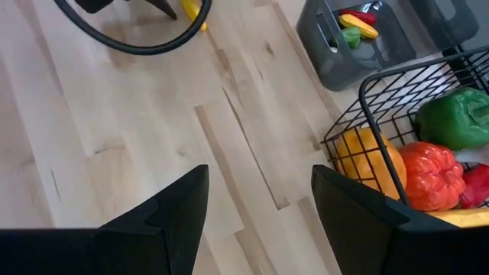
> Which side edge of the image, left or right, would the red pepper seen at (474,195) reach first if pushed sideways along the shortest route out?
right
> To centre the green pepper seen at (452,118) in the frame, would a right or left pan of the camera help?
right
